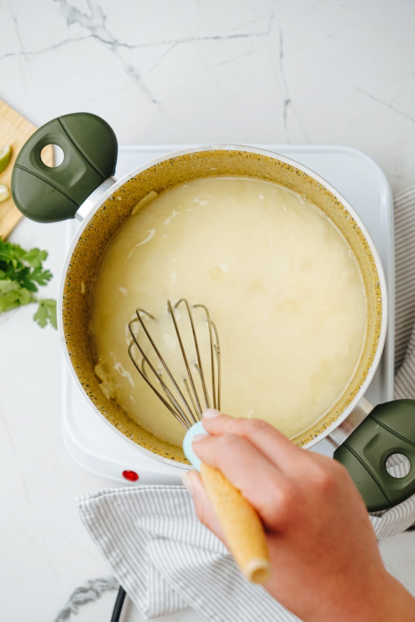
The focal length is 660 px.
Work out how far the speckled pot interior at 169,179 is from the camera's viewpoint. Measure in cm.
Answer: Approx. 49.8 cm.
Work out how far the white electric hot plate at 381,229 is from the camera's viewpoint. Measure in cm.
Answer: Approx. 50.6 cm.
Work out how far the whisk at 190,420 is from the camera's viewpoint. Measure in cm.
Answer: Approx. 51.0 cm.
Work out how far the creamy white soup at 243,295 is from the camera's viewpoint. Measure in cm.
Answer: Approx. 49.7 cm.
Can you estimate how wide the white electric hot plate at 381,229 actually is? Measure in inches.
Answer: Approx. 11.0 in.
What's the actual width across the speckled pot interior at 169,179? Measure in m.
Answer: Approx. 0.224 m.
